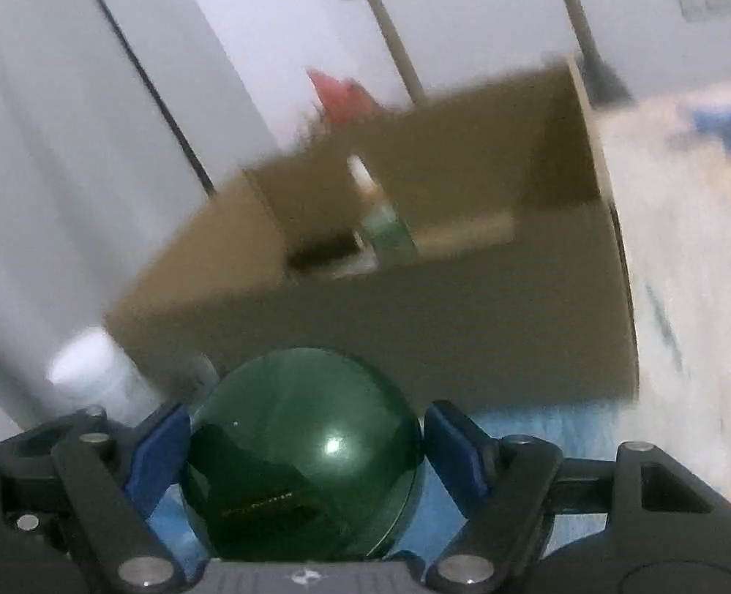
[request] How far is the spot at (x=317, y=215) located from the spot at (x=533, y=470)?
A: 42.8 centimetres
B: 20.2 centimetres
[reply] A: 42.8 centimetres
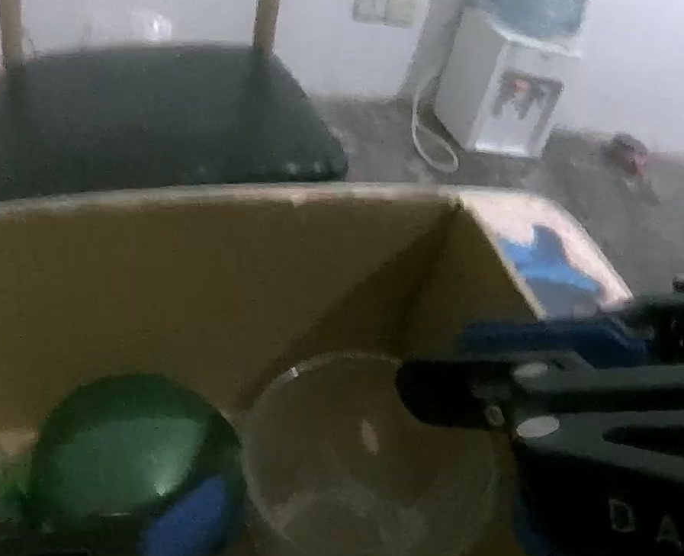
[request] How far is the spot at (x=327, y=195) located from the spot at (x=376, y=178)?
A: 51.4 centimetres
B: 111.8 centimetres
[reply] B: 111.8 centimetres
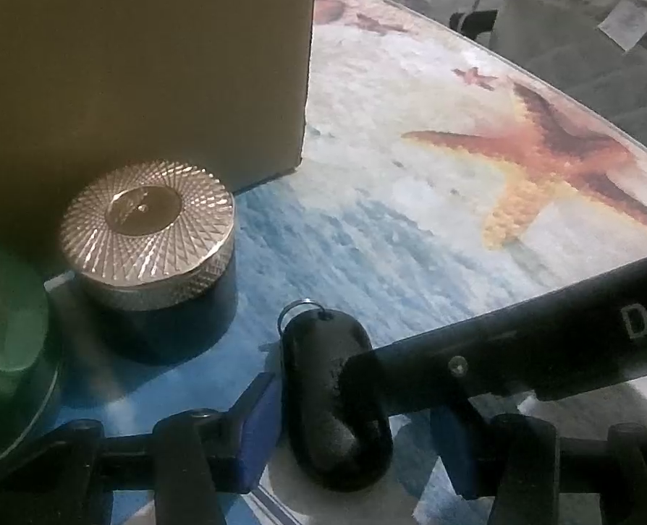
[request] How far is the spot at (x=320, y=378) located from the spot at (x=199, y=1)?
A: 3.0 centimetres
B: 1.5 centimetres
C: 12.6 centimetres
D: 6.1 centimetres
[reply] C: 12.6 centimetres
